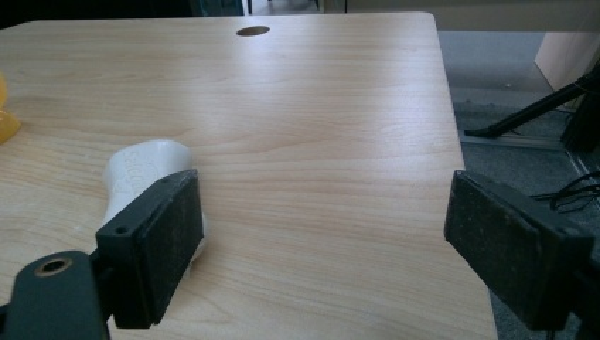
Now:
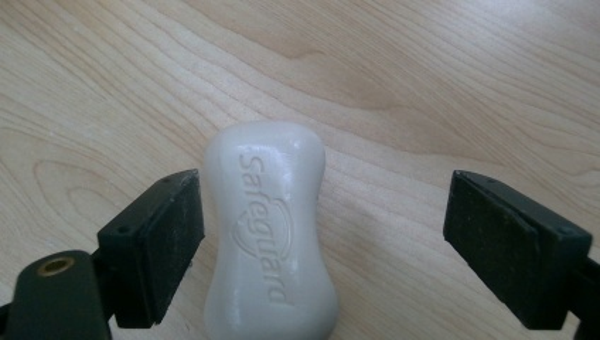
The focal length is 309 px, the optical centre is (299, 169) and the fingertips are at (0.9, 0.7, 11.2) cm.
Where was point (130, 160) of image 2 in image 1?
[48, 213]
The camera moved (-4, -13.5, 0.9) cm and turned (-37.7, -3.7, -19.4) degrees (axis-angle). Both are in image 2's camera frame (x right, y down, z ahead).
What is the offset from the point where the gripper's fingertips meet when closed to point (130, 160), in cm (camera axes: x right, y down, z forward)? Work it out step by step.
In image 1: (48, 213)
Lens distortion: small
With the camera's turn undone = (48, 213) rotated by (37.7, 3.7, 19.4) degrees = (63, -107)
Disparity in y = -107 - 160 = -267 px
Pixels from centre = -107 - 169 = -276 px
Depth = (focal length * move down - pixels from centre * move ahead) / disparity = (309 * (-13.5) - (-276) * 0.9) / (-267) = (-4171.5 - (-248.4)) / (-267) = -3923.1 / (-267) = 14.7 cm
Right of the camera = (x - centre x) * depth / focal length = (130 - 299) * 14.7 / 309 = -8.0 cm
Down from the camera = (y - centre y) * depth / focal length = (160 - 169) * 14.7 / 309 = -0.4 cm
From the fingertips = (right, down, depth) - fingertips = (-8.0, -0.4, 14.7) - (0.9, 0.7, 11.2) = (-8.9, -1.1, 3.5) cm
Between the fingers? no
